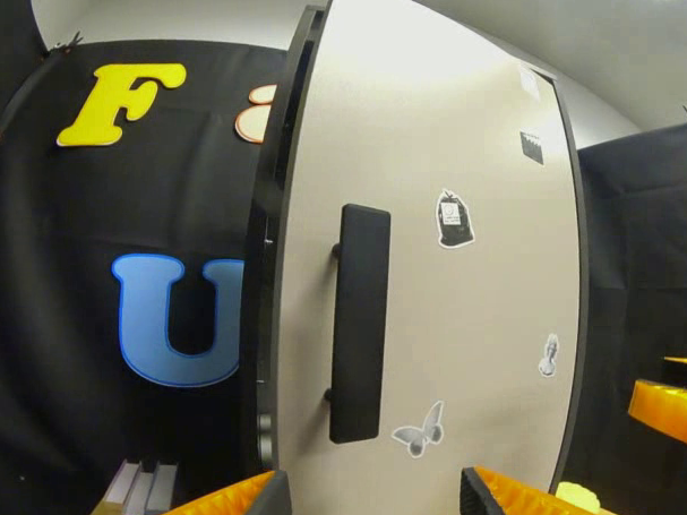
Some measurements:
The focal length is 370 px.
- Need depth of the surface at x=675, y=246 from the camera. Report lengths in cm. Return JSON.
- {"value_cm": 75.8}
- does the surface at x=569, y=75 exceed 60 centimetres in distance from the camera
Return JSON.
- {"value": true}
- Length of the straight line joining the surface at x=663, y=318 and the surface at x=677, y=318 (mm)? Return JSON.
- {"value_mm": 51}
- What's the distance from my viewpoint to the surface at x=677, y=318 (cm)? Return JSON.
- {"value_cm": 70.5}
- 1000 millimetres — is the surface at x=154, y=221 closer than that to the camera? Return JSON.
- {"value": true}
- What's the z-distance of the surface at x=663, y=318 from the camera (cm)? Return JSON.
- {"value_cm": 75.3}
